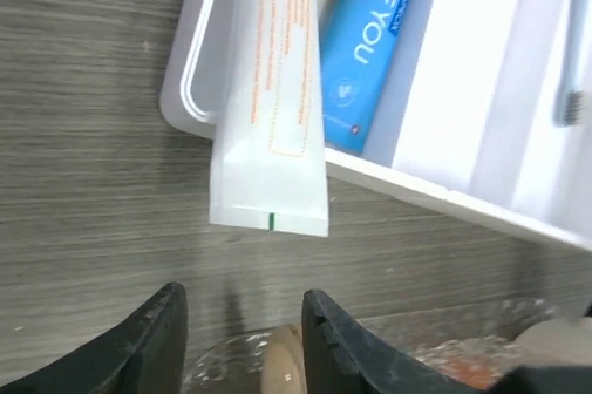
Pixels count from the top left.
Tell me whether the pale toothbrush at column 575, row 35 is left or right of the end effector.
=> right
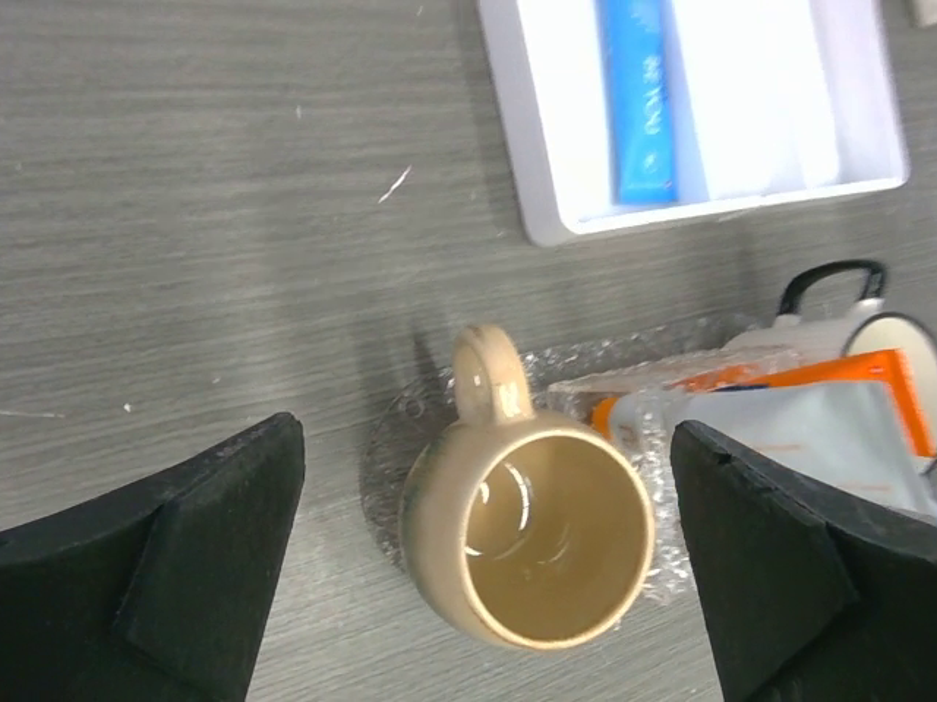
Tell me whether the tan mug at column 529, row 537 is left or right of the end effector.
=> right
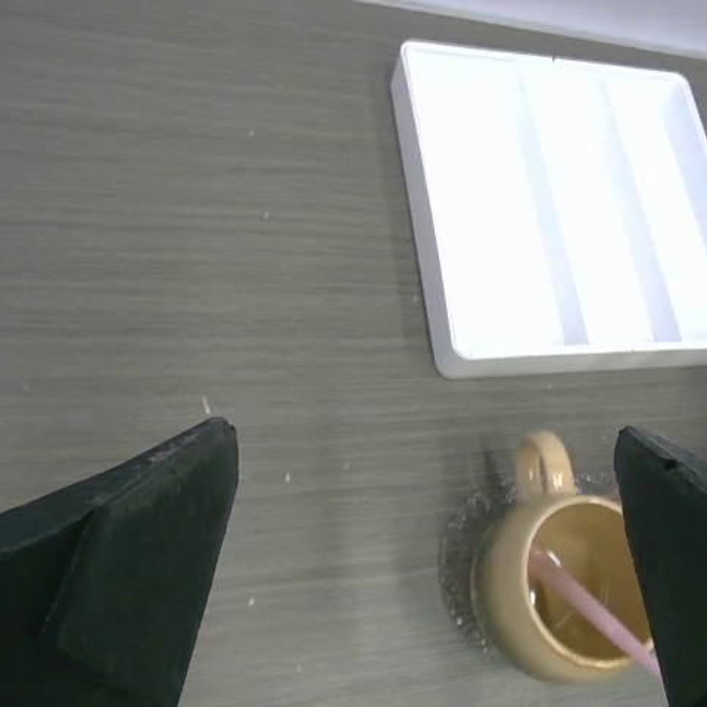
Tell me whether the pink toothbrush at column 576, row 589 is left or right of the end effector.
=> right
